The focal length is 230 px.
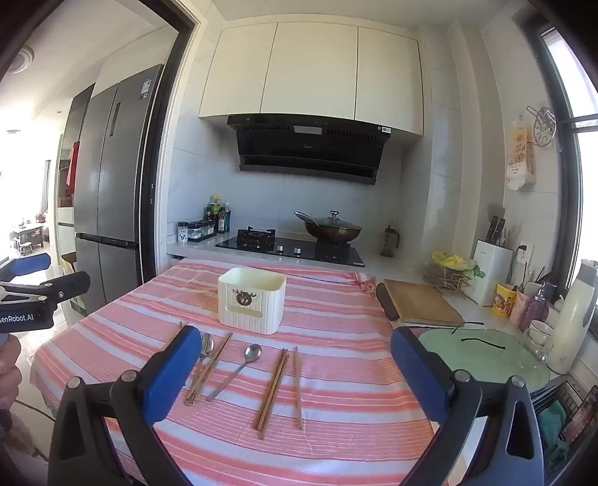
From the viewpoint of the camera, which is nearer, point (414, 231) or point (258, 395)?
point (258, 395)

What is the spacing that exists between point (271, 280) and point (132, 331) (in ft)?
1.34

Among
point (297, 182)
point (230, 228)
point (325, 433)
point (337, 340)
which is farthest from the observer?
point (230, 228)

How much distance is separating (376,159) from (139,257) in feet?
4.69

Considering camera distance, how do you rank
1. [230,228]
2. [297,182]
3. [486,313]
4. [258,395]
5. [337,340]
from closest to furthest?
[258,395], [337,340], [486,313], [297,182], [230,228]

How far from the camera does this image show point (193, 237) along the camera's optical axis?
1.16 m

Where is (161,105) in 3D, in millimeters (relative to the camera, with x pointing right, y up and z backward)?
(-656, 749, -796)

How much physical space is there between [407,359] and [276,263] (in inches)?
35.57

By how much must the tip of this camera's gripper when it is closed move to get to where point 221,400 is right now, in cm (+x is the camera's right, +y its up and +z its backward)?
(-12.9, -20.7, -19.7)

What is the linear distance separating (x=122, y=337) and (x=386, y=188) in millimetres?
1547

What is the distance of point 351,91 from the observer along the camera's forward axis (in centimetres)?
93.3

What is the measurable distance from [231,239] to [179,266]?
16.75 inches

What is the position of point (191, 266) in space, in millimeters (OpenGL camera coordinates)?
(-454, -36, -937)

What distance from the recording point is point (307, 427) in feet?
0.97

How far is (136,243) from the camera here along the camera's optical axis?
1.01 metres

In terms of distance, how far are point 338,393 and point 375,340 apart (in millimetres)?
209

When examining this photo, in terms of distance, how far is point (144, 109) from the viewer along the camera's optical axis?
83.4cm

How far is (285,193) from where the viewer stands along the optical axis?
1477mm

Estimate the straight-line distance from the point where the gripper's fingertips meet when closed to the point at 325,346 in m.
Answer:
0.44

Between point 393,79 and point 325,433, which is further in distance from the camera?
point 393,79

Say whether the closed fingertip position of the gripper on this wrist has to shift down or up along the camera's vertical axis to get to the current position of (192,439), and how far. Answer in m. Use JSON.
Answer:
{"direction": "down", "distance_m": 0.229}

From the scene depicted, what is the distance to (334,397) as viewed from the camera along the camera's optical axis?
36.7 cm

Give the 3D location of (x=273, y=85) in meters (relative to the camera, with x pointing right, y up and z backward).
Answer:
(-0.116, 0.927, -0.972)

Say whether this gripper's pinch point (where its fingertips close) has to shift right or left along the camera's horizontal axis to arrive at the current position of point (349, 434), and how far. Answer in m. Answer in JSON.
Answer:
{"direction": "right", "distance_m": 0.086}

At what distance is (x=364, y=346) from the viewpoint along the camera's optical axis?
0.53m

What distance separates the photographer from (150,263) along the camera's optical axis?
1008 mm

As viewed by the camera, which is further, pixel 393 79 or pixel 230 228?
pixel 230 228
